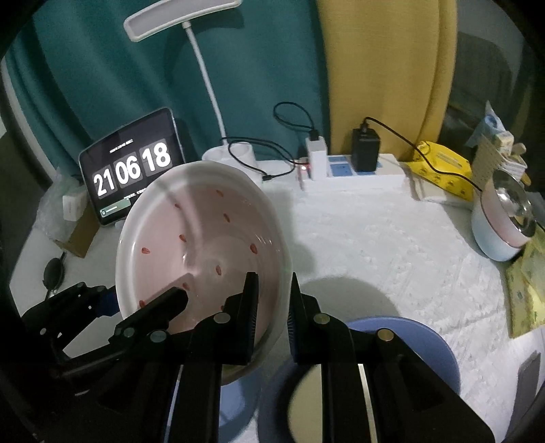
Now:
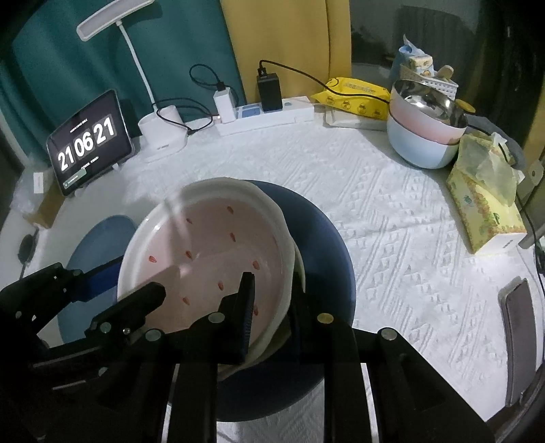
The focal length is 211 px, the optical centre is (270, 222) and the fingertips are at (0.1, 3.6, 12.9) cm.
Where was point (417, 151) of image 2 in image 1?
[493, 246]
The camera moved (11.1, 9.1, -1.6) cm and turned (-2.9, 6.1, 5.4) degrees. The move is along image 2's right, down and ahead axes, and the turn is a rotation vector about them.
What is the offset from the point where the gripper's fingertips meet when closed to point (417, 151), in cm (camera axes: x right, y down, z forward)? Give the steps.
Same point in image 1: (493, 246)
Lens distortion: too large to triangulate
Estimated depth ≈ 20.9 cm
Right of the camera ≈ 18.9 cm
Down from the camera ≈ -9.2 cm
Offset = (right, down, depth) − fingertips = (18.9, -9.2, 20.9) − (0.1, 3.6, 12.9) = (18.8, -12.8, 8.0) cm
Would closing now pinch that exact spot? no
